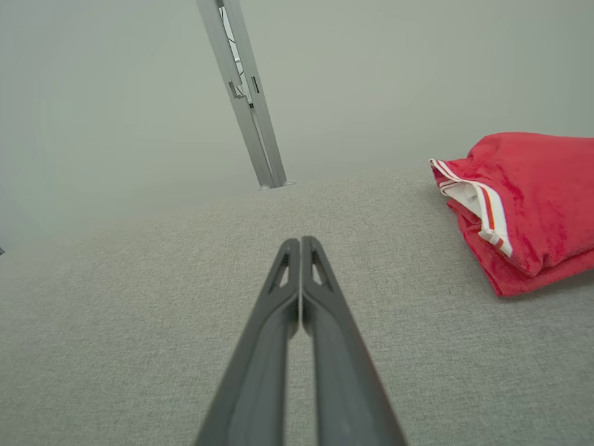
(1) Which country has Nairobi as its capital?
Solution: Kenya
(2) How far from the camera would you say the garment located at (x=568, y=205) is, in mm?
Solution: 228 mm
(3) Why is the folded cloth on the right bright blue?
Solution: The cloth on the right is actually red, not blue.
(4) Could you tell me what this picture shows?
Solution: A gripper's closed fingers point over a plain greyish surface, with a folded red cloth on the right and a pale metal bar near the top.
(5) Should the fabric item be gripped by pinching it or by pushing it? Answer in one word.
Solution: Pinching
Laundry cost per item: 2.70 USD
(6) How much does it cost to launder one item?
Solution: It costs 2.70 USD per item.
